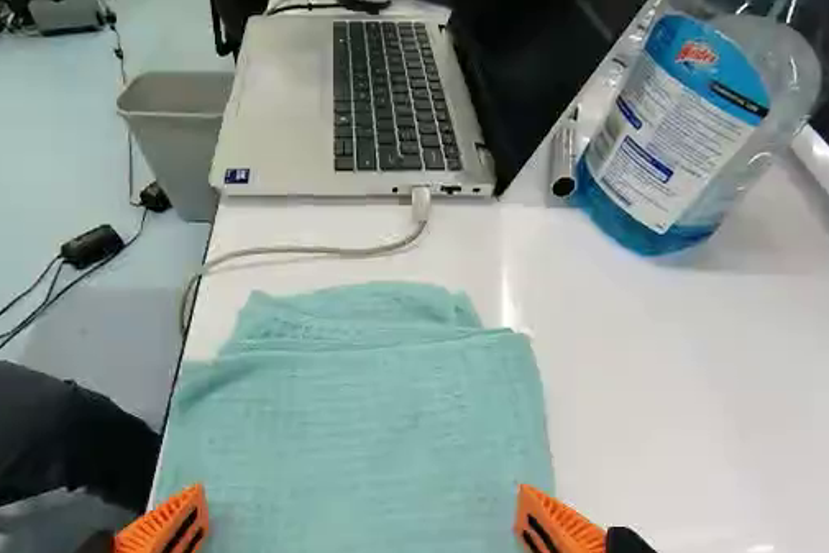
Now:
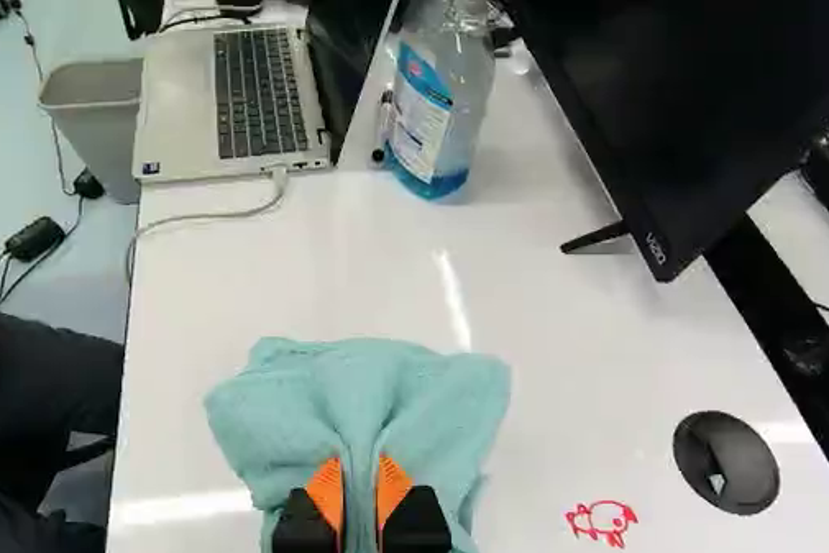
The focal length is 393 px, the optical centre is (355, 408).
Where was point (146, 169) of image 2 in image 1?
[230, 177]
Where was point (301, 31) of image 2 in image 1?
[443, 28]
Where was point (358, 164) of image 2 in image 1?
[533, 197]
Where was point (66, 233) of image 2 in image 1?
[125, 245]
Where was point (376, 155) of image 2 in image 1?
[561, 186]
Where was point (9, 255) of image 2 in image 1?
[62, 259]
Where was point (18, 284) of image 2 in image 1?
[65, 293]
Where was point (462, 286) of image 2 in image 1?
[728, 409]
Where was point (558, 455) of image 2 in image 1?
out of view
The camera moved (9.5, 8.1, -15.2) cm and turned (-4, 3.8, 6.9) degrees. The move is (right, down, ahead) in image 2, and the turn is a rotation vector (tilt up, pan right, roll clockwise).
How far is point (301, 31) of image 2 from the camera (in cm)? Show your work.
Same point in image 1: (443, 28)
Lens distortion: small
Without the rotation = (443, 28) rotated by (4, -3.8, -6.9) degrees = (371, -32)
Disparity in x = 371 - 301 = 70 px
Pixels from centre = 371 - 355 = 16 px
Depth = (focal length × move right - pixels from centre × move ahead) / disparity = (393 × 9.5 - 16 × (-15.2)) / 70 = (3733.5 - (-243.2)) / 70 = 3976.7 / 70 = 56.8 cm
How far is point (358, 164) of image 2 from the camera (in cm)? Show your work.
Same point in image 1: (533, 197)
Lens distortion: small
Without the rotation = (533, 197) rotated by (4, -3.8, -6.9) degrees = (481, 147)
Disparity in x = 481 - 358 = 123 px
Pixels from centre = 481 - 355 = 126 px
Depth = (focal length × move right - pixels from centre × move ahead) / disparity = (393 × 9.5 - 126 × (-15.2)) / 123 = (3733.5 - (-1915.2)) / 123 = 5648.7 / 123 = 45.9 cm
